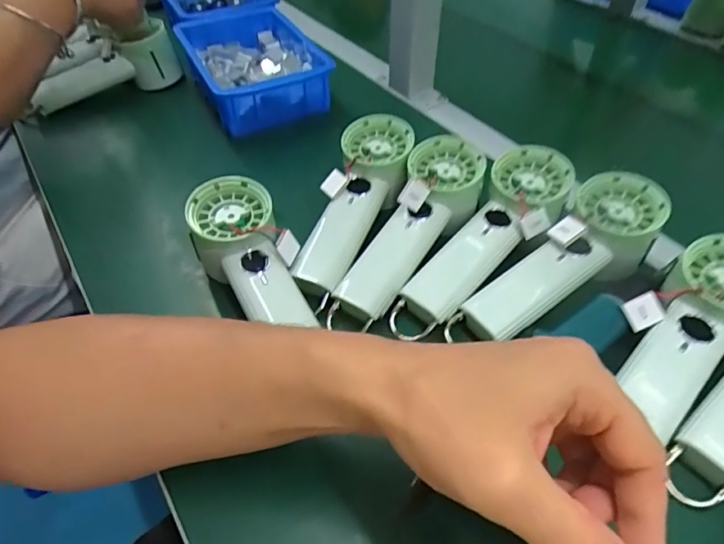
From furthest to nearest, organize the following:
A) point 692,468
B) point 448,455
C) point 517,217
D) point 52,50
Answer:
point 52,50
point 517,217
point 692,468
point 448,455

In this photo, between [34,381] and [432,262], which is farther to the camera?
[432,262]

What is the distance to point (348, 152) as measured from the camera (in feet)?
1.362

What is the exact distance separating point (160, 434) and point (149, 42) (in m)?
0.462

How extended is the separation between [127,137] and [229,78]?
0.152 m

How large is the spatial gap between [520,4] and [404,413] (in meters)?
1.319

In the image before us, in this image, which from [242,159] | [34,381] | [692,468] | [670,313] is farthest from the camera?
[242,159]

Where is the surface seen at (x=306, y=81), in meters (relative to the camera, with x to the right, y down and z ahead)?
(-0.056, -0.194, 0.487)

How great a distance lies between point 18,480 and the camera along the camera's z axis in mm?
262

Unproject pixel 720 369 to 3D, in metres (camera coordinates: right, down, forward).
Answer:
(0.230, 0.062, 0.306)

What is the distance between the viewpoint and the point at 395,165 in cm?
40.0

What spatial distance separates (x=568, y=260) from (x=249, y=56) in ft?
1.472

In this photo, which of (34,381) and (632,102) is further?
(632,102)

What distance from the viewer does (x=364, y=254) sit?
37.0 cm

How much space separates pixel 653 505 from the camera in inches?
7.19

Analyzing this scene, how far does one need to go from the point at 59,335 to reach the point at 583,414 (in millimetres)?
254

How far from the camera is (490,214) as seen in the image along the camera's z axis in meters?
0.381

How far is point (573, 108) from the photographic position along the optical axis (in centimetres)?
92.3

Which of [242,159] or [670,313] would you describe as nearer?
[670,313]

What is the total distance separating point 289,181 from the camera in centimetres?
65.3

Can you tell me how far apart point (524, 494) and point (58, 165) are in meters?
0.623

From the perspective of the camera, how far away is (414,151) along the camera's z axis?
0.396 metres

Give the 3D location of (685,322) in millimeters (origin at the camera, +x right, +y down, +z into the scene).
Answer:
(210, 33, 310)
